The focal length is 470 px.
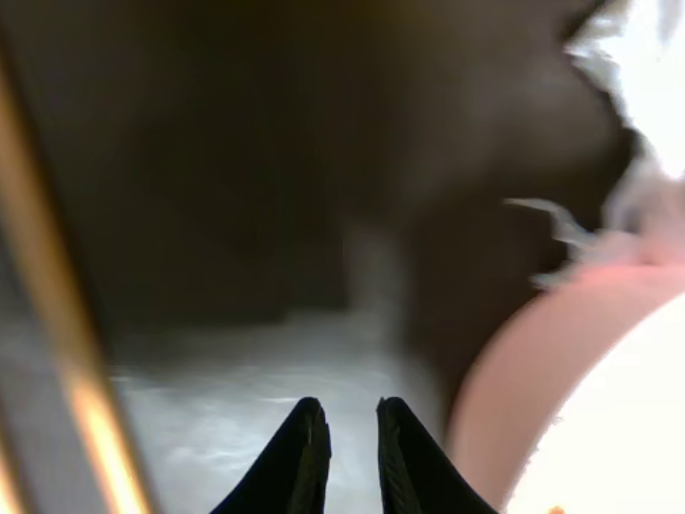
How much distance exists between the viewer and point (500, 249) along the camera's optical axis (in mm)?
125

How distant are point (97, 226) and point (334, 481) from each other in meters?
0.091

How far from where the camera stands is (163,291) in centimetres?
11.1

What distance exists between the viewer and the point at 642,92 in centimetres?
10.7

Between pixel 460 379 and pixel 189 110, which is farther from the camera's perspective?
pixel 460 379

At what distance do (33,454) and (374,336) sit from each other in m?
0.089

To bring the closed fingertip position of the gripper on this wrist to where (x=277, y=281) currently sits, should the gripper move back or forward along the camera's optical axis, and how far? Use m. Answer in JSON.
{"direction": "forward", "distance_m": 0.020}

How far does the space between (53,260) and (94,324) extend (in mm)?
17

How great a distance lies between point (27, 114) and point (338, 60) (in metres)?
0.069

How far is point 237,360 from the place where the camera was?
11.7 cm

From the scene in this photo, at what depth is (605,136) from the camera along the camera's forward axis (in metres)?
0.124

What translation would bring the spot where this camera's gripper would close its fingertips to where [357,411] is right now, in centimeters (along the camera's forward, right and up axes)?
(3.1, 0.4, -0.8)

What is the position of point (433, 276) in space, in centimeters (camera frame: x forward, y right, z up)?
(12.3, 2.4, -0.5)

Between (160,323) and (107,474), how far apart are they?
0.138ft

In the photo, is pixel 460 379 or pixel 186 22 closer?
pixel 186 22

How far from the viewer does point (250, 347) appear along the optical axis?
0.117 meters

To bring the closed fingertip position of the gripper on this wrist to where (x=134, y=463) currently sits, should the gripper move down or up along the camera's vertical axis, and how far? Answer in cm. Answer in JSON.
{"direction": "down", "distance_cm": 1.9}

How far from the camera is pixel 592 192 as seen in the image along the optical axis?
0.415 ft

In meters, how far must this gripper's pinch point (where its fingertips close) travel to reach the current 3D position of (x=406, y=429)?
0.022

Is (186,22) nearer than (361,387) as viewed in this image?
Yes

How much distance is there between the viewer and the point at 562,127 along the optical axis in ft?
0.397

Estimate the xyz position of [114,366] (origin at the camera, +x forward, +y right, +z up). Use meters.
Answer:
(0.112, -0.055, -0.026)

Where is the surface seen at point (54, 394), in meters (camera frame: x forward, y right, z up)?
(0.110, -0.069, -0.033)

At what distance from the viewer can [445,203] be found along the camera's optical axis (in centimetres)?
11.9

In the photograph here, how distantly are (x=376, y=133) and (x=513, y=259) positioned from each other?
0.051m
